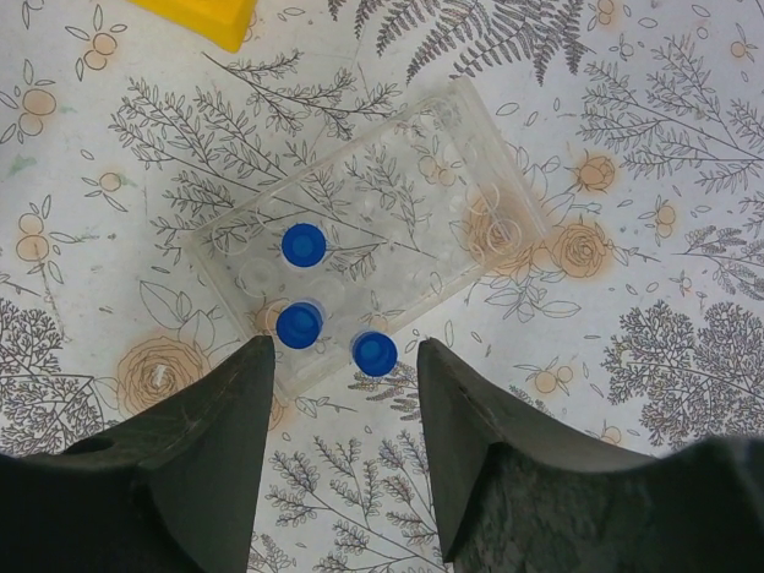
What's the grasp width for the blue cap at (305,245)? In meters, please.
0.013m
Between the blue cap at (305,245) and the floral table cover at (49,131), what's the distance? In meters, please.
0.143m
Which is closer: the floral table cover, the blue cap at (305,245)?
the blue cap
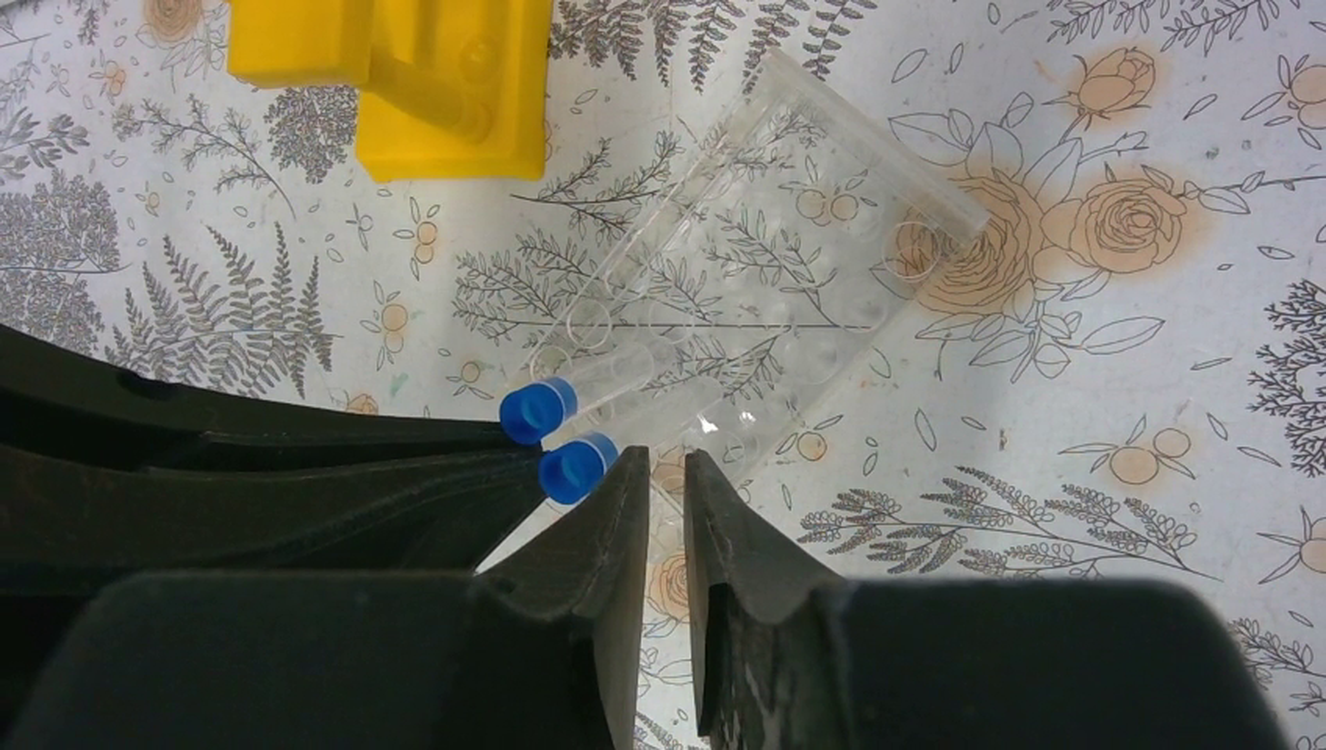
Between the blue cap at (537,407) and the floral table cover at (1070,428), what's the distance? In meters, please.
0.150m
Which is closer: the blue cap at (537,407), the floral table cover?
the blue cap
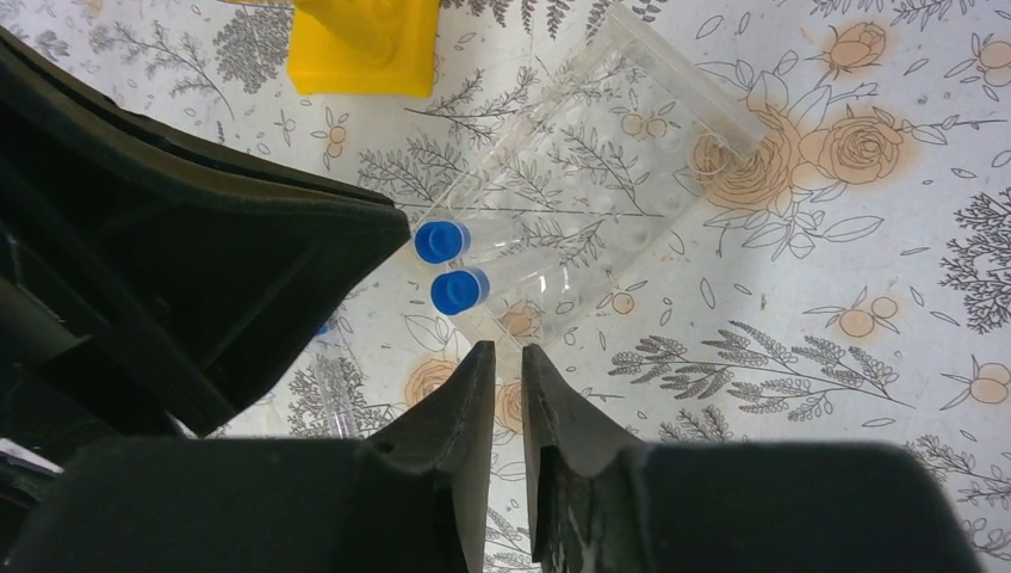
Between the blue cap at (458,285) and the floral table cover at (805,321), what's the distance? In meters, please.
0.141m
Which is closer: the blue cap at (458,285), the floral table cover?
the blue cap
